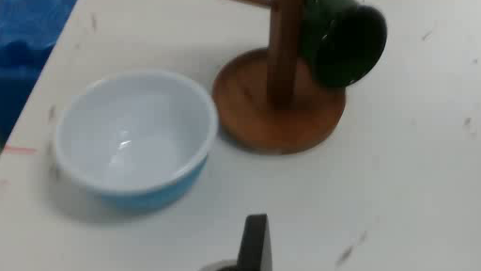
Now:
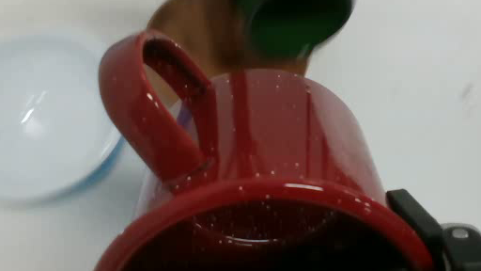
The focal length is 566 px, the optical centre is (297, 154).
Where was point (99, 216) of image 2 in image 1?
[185, 224]
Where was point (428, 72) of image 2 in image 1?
[435, 112]
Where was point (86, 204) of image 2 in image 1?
[173, 216]
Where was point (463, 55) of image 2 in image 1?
[458, 100]
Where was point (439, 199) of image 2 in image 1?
[464, 196]
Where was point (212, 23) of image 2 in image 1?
[282, 60]
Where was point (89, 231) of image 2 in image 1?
[178, 236]
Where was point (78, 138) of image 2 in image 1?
[164, 164]
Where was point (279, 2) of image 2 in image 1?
[337, 37]
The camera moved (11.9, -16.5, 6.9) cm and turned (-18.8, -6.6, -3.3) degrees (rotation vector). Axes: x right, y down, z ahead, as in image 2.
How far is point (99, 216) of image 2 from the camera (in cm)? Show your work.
Match in image 1: (185, 224)
Lens distortion: small
Without the rotation = (185, 224) rotated by (18.8, 6.6, 3.3) degrees = (252, 32)
Shift in y = 32 − 216 = -184 px
Pixels from centre = 32 − 154 = -122 px
Depth = (focal length × move down − pixels from centre × move ahead) / shift = (566 × (-16.5) − (-122) × 6.9) / (-184) = (-9339 − (-841.8)) / (-184) = -8497.2 / (-184) = 46.2 cm
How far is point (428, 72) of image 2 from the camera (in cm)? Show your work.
Match in image 1: (435, 112)
Lens distortion: small
Without the rotation = (435, 112) rotated by (18.8, 6.6, 3.3) degrees = (530, -81)
Shift in y = -81 − 72 = -153 px
Pixels from centre = -81 − 154 = -235 px
Depth = (focal length × move down − pixels from centre × move ahead) / shift = (566 × (-16.5) − (-235) × 6.9) / (-153) = (-9339 − (-1621.5)) / (-153) = -7717.5 / (-153) = 50.4 cm
